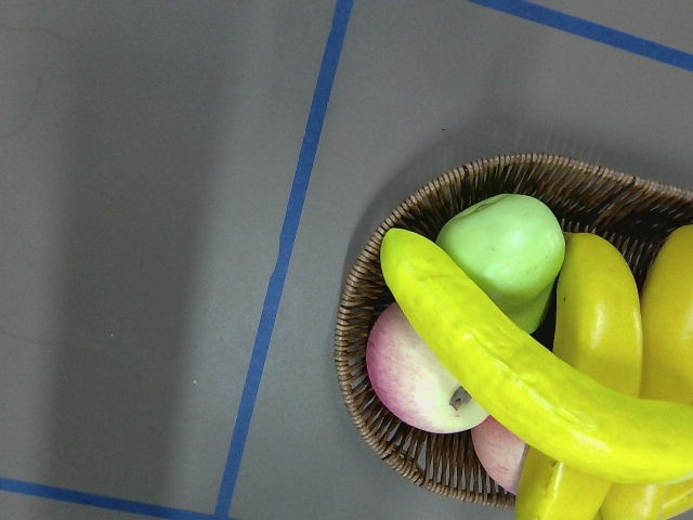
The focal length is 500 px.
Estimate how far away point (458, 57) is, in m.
0.315
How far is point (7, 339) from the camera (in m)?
0.329
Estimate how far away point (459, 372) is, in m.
0.242
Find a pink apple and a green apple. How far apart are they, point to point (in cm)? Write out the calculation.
Pink apple: pixel (412, 374), depth ≈ 27.4 cm
Green apple: pixel (504, 244), depth ≈ 26.8 cm
Gap across the image ≈ 8.6 cm
Depth gap = 27.4 − 26.8 = 0.6 cm
Distance = √(gap across the image² + depth gap²) = √(8.6² + 0.6²) = 8.6 cm
